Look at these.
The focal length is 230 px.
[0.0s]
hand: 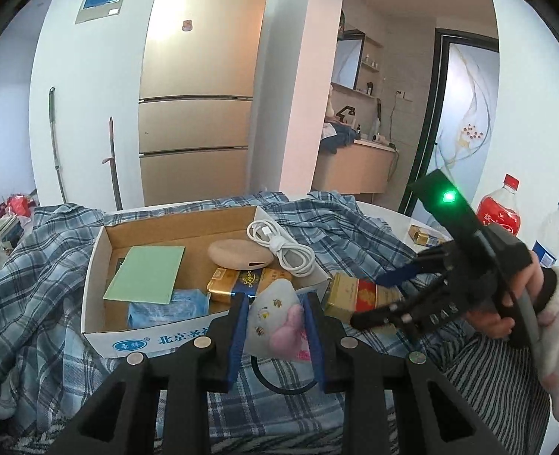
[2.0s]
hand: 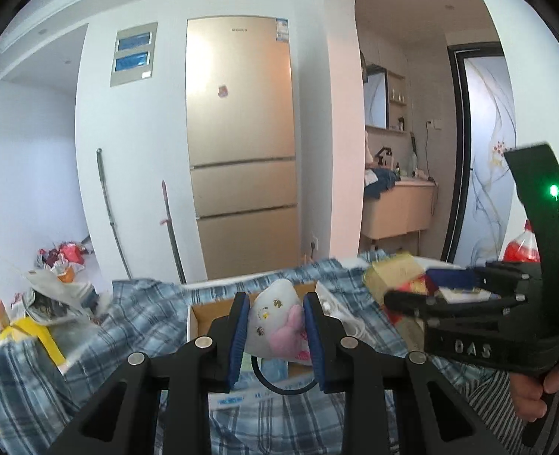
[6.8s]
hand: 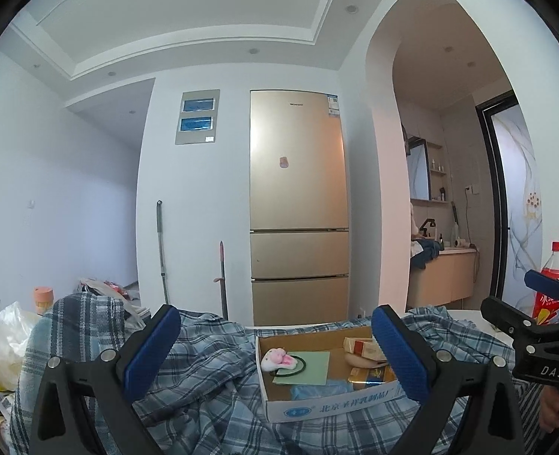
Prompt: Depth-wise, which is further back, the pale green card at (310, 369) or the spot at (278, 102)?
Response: the spot at (278, 102)

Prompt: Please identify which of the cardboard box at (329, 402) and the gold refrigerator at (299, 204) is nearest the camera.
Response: the cardboard box

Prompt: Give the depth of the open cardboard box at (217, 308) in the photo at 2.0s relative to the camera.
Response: 14.5 inches

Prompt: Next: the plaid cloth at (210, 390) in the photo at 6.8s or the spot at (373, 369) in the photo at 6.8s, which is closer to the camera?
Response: the plaid cloth at (210, 390) in the photo at 6.8s

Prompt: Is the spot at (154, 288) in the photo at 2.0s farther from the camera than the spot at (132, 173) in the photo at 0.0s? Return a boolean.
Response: false

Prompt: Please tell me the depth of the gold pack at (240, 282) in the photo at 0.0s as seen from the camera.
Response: 9.3 inches

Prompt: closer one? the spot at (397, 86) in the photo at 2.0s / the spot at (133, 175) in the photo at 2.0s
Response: the spot at (133, 175) in the photo at 2.0s

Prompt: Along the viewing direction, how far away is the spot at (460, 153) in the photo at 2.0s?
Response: 56.5 inches

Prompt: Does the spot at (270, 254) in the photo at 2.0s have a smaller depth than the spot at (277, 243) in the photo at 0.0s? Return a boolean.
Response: false

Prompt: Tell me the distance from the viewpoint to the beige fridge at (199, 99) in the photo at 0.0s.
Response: 33.6 inches

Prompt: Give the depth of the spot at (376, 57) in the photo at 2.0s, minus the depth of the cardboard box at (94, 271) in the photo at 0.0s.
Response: 53.5 inches

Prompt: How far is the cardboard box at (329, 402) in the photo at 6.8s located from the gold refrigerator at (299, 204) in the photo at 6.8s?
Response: 40.4 inches

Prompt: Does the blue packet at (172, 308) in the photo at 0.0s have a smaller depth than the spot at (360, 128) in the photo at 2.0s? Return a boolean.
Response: true

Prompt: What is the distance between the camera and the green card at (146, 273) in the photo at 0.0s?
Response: 7.9 inches

